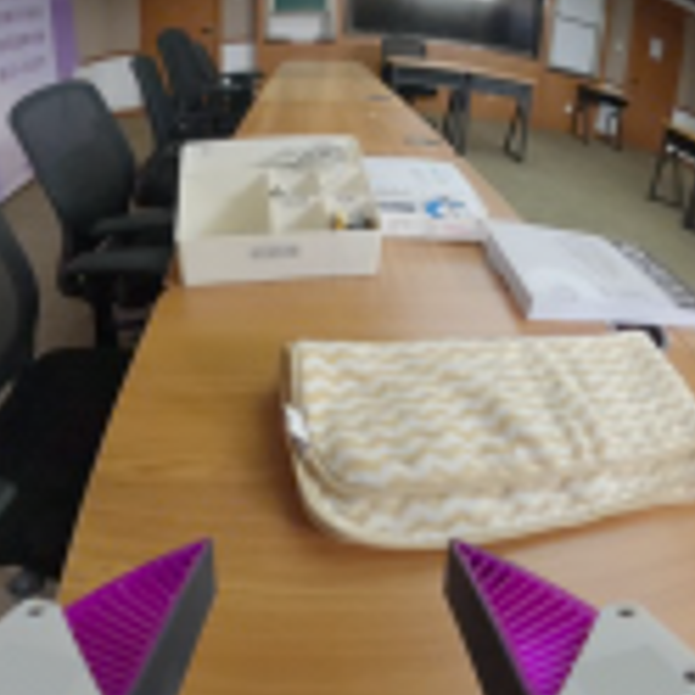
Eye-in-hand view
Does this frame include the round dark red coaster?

Nope

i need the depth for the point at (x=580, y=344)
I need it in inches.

16.2 in

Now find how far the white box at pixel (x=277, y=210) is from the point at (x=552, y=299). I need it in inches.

12.1 in

